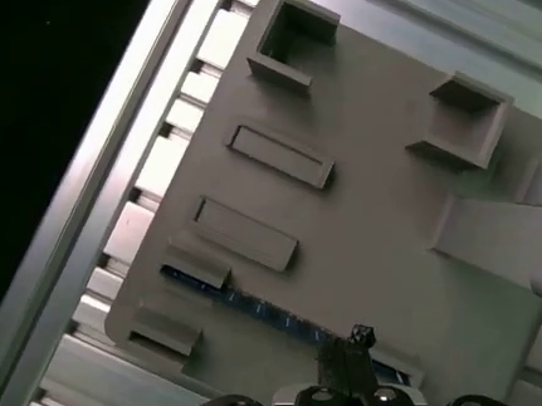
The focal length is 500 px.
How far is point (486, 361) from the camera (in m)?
0.273
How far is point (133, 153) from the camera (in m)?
0.276
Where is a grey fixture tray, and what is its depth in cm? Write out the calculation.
Position in the image: (360, 184)
Endpoints: (182, 160), (538, 327)
Size in pixels = √((538 - 182)² + (327 - 160)²) = 393 px
True size ≈ 21.8 cm
Distance from the camera = focal length × true size / size in pixels = 500 × 21.8 / 393 = 27.7 cm
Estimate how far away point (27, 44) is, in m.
1.060
